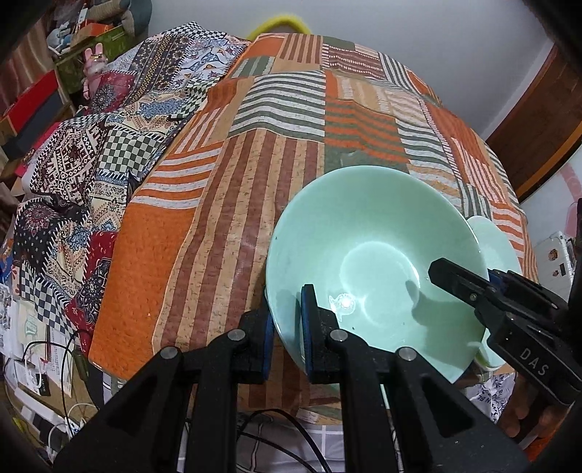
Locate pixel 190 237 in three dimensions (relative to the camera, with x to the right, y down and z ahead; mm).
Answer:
(-88, 2, 181)

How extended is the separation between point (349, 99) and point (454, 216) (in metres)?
0.258

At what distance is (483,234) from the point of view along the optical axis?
207 millimetres

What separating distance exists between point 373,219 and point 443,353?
4.38 inches

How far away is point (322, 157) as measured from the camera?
231 mm

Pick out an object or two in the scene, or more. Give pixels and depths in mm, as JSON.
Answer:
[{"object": "bowl", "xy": [371, 254], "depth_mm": 160}, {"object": "bed", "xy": [255, 181], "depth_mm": 197}]

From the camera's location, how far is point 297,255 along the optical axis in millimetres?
131

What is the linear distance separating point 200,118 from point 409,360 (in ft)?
1.321

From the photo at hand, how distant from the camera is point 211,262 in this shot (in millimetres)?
163

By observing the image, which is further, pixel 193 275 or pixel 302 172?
pixel 302 172

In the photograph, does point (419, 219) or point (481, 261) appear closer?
point (481, 261)

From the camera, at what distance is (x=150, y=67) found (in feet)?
1.540

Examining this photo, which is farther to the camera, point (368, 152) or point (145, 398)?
point (368, 152)

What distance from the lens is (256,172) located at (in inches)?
7.99

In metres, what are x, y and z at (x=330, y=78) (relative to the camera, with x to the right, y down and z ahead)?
(0.069, -0.274, 0.319)

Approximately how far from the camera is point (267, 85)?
28.6 centimetres

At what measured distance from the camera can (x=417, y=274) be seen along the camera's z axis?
153 millimetres

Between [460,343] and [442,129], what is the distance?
37.5 centimetres
